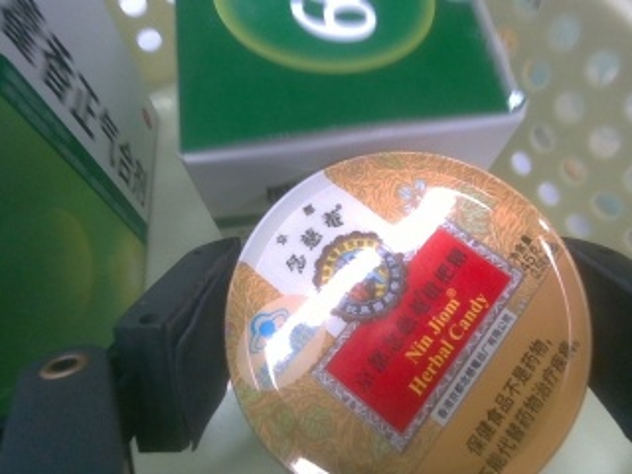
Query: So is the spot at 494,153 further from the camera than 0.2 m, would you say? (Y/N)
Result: N
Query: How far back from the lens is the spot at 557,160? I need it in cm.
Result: 13.7 cm
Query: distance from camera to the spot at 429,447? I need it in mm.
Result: 66 mm
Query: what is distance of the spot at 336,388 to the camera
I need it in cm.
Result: 6.8 cm
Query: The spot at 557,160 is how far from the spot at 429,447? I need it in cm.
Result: 11.2 cm
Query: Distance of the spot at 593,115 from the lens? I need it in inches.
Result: 4.7 in
